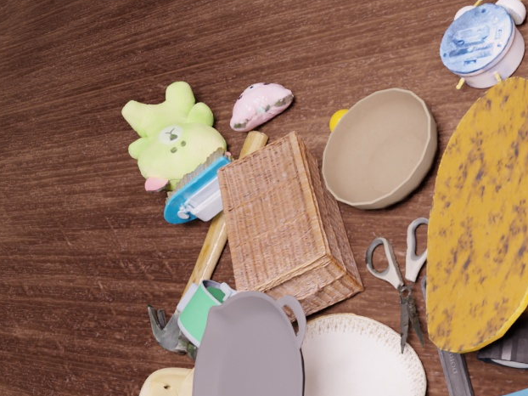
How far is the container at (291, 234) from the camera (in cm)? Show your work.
Opposite edges: (258, 149), (308, 315)
Actual size ≈ 20.6 cm
Size in the image = √((308 - 258)² + (315 - 149)²) = 173 px
Focal length ≈ 780 px
Distance from the camera = focal length · actual size / size in the image = 780 · 20.6 / 173 = 92.9 cm
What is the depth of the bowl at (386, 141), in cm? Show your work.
Opposite edges: (380, 90), (380, 208)
Actual size ≈ 14.1 cm
Size in the image = 208 - 90 = 118 px
Distance from the camera = focal length · actual size / size in the image = 780 · 14.1 / 118 = 93.2 cm
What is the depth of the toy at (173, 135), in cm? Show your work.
Opposite edges: (131, 100), (172, 189)
Actual size ≈ 14.8 cm
Size in the image = √((172 - 131)² + (189 - 100)²) = 98 px
Distance from the camera = focal length · actual size / size in the image = 780 · 14.8 / 98 = 117.8 cm
